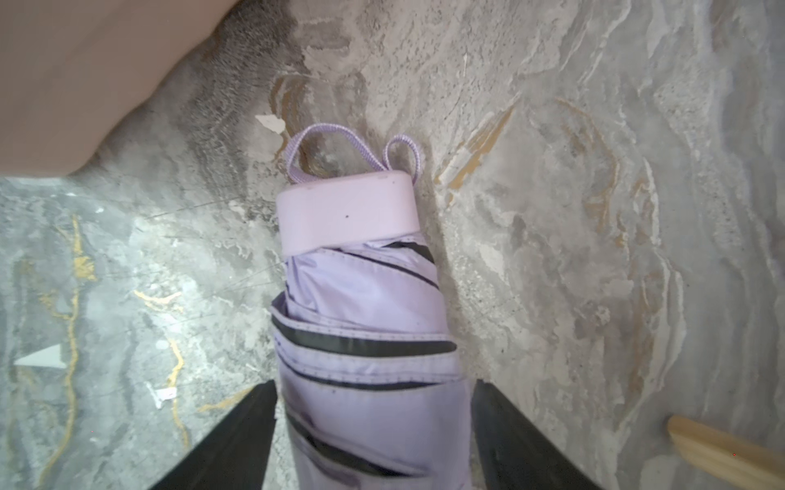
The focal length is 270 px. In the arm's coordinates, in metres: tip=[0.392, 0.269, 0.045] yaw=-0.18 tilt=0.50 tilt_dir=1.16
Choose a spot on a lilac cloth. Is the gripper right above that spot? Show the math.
Lilac cloth: pixel (365, 323)
Spot straight below the gripper: (370, 361)
Offset right in the picture ≈ -0.004 m
Offset up in the picture ≈ 0.024 m
Picture right, in the arm's axes = (cos(yaw), sin(yaw)) = (cos(-0.18), sin(-0.18)) = (0.984, -0.179)
Picture up, in the arm's axes = (-sin(yaw), cos(yaw)) = (0.179, 0.984)
Move = offset right × picture right + offset up × picture up = -0.004 × (0.984, -0.179) + 0.024 × (0.179, 0.984) = (0.000, 0.024) m
Goal = tip + move = (0.392, 0.269) + (0.000, 0.024) = (0.392, 0.293) m
Length of the move = √(0.000² + 0.024²) = 0.024 m
Lined up (within 0.02 m)? 0.024 ≥ 0.02, so no
